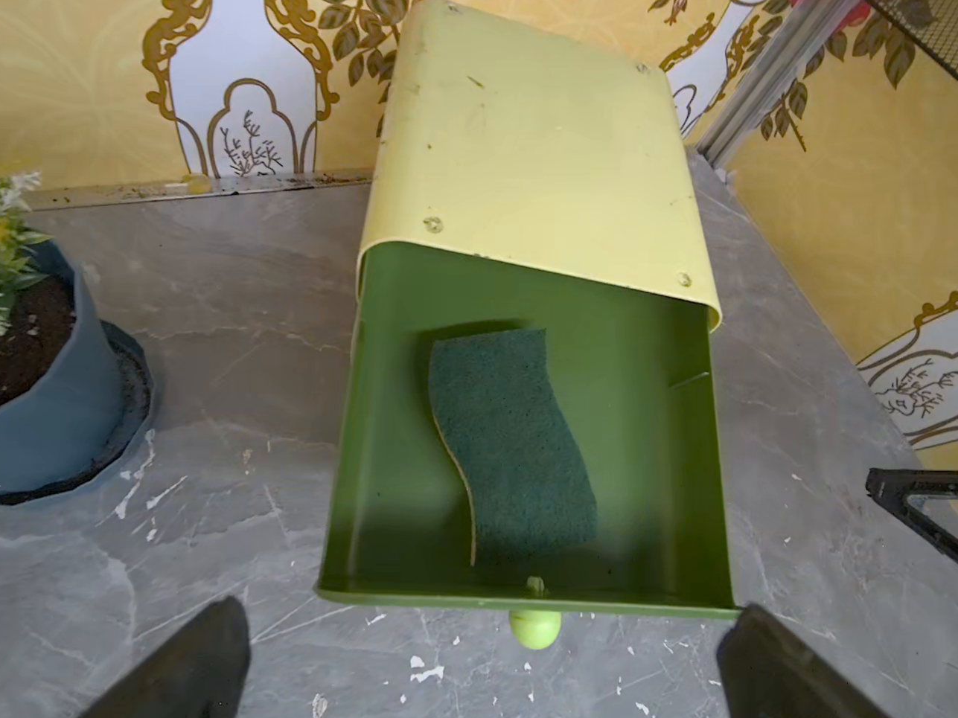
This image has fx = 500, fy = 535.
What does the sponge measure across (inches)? Around 2.6 inches, I'd say.
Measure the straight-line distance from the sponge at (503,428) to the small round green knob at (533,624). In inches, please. Just about 3.4 inches.
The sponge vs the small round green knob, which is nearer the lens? I'd say the small round green knob.
